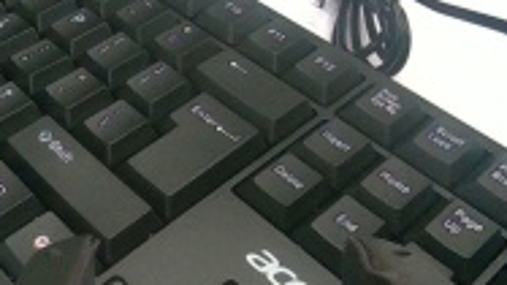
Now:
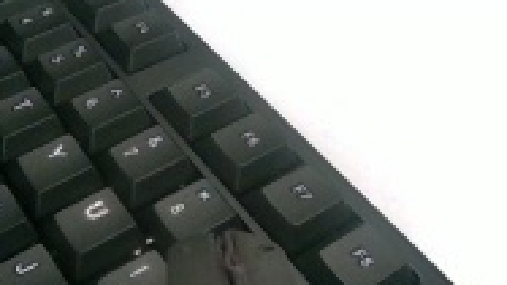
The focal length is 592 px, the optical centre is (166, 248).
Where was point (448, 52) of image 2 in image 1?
out of view
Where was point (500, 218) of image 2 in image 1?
out of view
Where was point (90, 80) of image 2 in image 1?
out of view
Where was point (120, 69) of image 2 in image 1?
out of view
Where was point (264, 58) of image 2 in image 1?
out of view
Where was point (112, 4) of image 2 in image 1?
out of view
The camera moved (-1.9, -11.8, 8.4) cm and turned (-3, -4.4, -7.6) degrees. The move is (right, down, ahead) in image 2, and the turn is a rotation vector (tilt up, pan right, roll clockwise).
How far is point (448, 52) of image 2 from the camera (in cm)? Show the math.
In image 1: out of view, so can't triangulate
Depth by eye ≈ 18.7 cm
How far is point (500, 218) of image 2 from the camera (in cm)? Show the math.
In image 1: out of view, so can't triangulate
Depth by eye ≈ 15.3 cm
